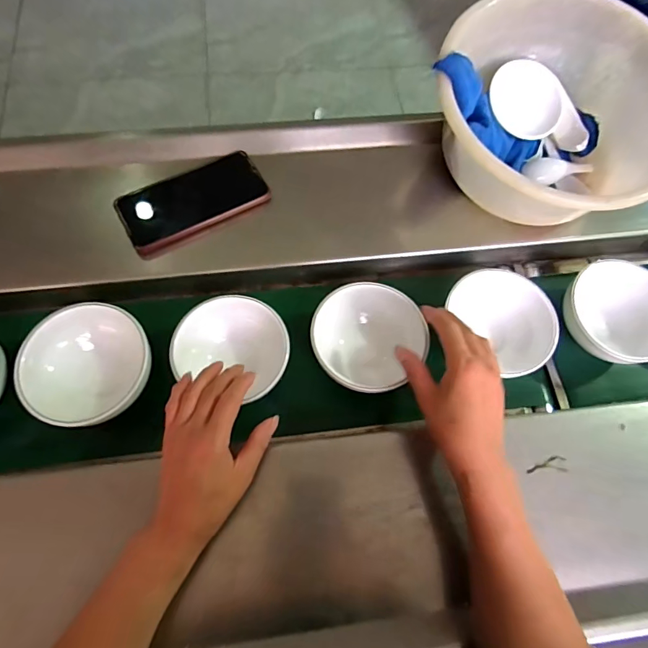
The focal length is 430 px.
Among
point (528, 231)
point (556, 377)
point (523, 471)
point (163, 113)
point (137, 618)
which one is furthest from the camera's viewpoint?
point (163, 113)

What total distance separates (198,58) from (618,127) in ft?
5.839

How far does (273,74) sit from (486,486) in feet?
6.385

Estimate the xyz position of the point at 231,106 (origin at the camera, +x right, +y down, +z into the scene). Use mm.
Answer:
(-391, -910, 1854)

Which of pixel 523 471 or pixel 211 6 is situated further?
pixel 211 6

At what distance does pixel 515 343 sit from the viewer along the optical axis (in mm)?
470

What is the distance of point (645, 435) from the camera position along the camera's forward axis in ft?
1.376

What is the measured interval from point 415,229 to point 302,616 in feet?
1.617

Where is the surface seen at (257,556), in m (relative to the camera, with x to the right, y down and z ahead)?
(-0.059, 0.210, 0.372)

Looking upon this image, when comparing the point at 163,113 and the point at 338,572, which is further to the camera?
the point at 163,113

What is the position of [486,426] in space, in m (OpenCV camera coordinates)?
(0.128, 0.083, 0.334)

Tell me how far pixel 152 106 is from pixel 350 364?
6.060 ft

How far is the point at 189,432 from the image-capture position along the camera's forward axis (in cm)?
33.8

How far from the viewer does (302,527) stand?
0.382m

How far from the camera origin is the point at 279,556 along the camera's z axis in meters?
0.372

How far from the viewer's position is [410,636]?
0.342 metres

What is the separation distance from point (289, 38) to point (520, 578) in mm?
2169

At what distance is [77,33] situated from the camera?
5.958ft

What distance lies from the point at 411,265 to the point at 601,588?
1.210 ft

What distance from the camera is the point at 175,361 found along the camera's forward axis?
41.8 cm

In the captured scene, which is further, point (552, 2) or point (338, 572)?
point (552, 2)

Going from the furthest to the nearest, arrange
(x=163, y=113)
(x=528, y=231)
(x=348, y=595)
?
(x=163, y=113)
(x=528, y=231)
(x=348, y=595)

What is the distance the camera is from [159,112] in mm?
1863
